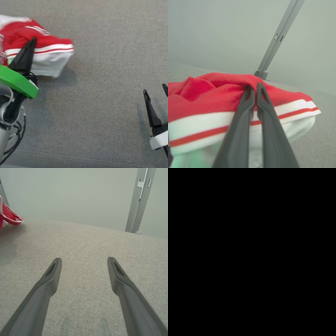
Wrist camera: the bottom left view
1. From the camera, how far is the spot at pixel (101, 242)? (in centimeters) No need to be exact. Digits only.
30
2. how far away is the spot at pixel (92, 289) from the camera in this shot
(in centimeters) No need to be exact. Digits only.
19
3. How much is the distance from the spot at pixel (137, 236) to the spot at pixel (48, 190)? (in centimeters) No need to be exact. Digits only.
66
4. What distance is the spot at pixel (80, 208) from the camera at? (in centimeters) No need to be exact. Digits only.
72
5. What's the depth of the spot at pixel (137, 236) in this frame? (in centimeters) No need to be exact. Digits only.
36
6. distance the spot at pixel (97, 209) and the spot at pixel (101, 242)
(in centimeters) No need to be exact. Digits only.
45
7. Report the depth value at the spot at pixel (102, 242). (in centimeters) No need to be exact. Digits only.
30
